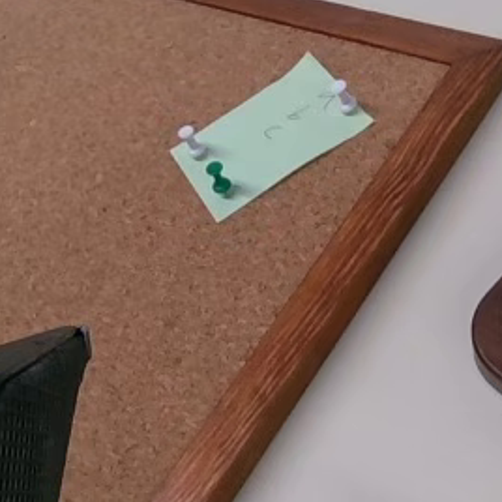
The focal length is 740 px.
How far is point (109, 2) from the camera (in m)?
0.391
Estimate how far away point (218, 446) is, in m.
0.244
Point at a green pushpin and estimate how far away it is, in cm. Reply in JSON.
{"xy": [223, 186], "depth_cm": 29.7}
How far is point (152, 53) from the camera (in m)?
0.358
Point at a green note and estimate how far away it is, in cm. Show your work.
Location: (289, 122)
Edge pixels: (193, 186), (330, 95)
Size in the image = √((330 − 193)² + (186 − 95)²) = 164 px
Actual size ≈ 7.0 cm
Depth = focal length × actual size / size in the image = 740 × 7.0 / 164 = 31.6 cm
